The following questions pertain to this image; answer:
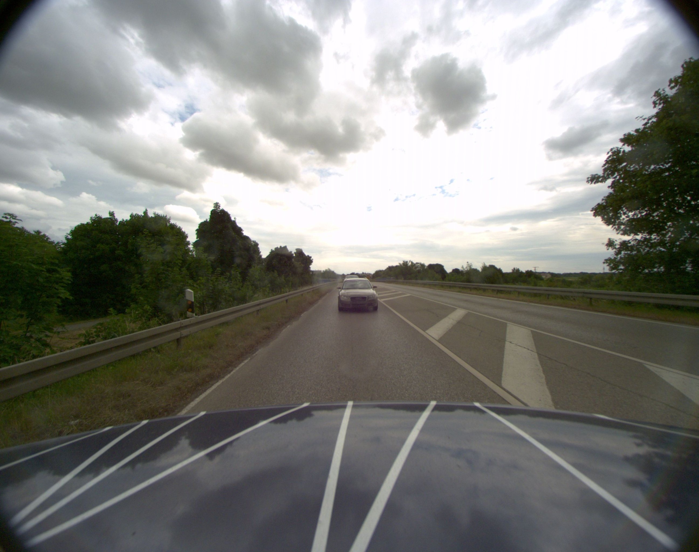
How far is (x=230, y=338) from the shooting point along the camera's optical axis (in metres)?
6.25

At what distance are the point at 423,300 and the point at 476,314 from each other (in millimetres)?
5721

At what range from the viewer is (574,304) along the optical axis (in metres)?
10.1

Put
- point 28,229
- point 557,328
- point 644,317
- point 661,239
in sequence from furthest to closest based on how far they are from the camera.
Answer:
point 28,229 → point 661,239 → point 644,317 → point 557,328

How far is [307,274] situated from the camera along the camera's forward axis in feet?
160

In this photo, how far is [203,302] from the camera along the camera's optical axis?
28.5 feet

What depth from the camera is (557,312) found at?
956 cm

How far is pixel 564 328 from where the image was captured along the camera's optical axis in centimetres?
692

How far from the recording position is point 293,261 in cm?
4143

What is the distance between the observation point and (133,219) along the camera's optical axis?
21.2 m

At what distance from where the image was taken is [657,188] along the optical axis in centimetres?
763

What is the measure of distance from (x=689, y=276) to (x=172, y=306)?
16816 mm

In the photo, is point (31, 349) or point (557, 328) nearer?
point (31, 349)

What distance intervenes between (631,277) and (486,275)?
13.9 m

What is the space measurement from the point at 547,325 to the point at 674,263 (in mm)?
6382

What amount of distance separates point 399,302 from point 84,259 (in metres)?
24.1

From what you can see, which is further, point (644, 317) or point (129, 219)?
point (129, 219)

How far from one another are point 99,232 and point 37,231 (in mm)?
20418

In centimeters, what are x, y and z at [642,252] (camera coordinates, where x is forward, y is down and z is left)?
(1065, -112, -1266)

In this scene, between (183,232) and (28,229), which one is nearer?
(183,232)

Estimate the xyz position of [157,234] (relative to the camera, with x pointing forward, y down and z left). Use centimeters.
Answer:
(2144, -386, 1693)

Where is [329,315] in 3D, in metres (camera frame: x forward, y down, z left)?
(10.41, 1.57, 0.90)

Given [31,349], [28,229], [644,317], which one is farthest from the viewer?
[28,229]
